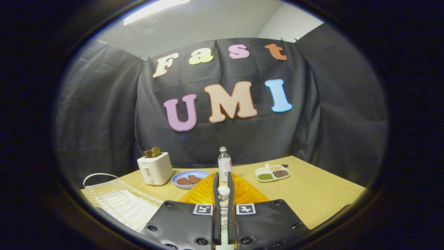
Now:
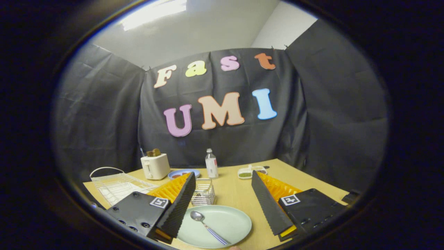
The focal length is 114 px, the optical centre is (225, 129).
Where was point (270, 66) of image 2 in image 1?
[282, 57]
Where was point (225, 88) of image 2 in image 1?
[235, 77]
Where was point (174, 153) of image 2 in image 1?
[176, 150]
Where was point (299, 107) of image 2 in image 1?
[313, 100]
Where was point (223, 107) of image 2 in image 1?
[234, 97]
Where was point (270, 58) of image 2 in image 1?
[281, 49]
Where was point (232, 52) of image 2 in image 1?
[241, 41]
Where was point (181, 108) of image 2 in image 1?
[184, 98]
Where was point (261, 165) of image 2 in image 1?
[278, 163]
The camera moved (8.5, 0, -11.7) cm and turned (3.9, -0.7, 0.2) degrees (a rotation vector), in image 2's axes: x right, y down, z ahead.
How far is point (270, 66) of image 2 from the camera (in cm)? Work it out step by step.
Match in image 1: (282, 57)
Lens distortion: too large to triangulate
Depth by eye ≈ 92.0 cm
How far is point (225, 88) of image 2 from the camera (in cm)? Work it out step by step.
Match in image 1: (235, 77)
Lens distortion: too large to triangulate
Depth by eye ≈ 96.3 cm
